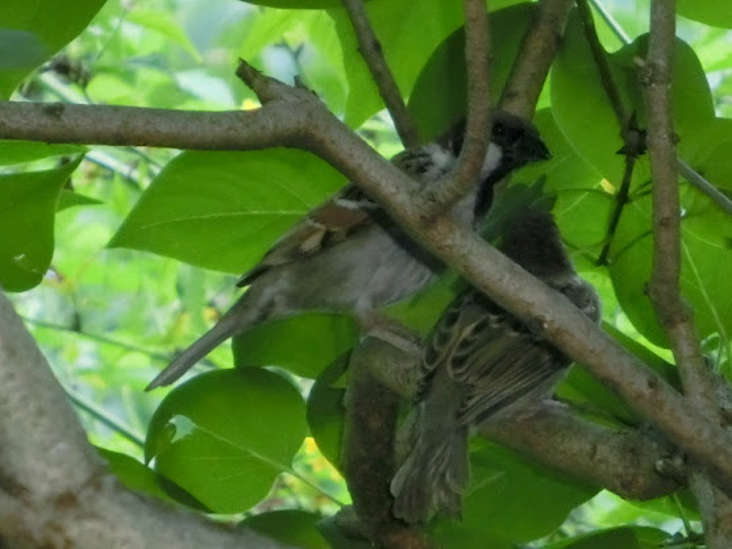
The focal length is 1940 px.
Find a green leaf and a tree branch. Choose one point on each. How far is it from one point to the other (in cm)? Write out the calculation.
Green leaf: at (225, 204), depth ~ 50.7 cm
Tree branch: at (545, 433), depth ~ 48.2 cm
Difference in the image plane ~ 10.0 cm
Depth difference = 50.7 - 48.2 = 2.5 cm
Total distance = sqrt(difference in the image plane**2 + depth difference**2) = sqrt(10.0**2 + 2.5**2) = 10.3 cm
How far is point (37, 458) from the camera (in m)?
0.330
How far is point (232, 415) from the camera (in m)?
0.490
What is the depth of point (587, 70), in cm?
50.4
